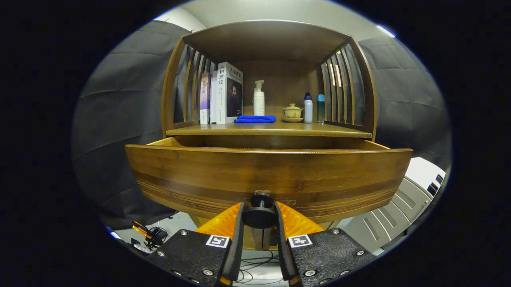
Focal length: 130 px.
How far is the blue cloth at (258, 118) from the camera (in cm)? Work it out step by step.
True size ≈ 14.5 cm
Opposite edges: (235, 119), (275, 118)
Apparent size = √((275 − 235)² + (119 − 118)²) = 40 px
Distance = focal length × true size / apparent size = 130 × 14.5 / 40 = 47.1 cm
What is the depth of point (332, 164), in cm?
12.2
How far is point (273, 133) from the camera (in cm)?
26.2
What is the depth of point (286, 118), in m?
0.47
